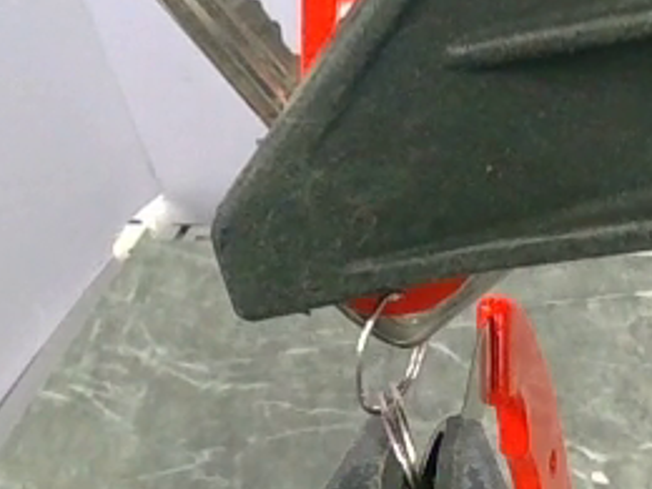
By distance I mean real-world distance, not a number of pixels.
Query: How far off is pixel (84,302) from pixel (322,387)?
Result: 22.3 centimetres
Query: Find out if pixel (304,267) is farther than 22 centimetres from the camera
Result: nope
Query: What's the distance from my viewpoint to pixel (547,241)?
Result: 10.7 centimetres
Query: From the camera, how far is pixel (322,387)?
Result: 63.8 centimetres
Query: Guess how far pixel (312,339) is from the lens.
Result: 67.7 centimetres
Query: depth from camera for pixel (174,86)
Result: 78.5 centimetres
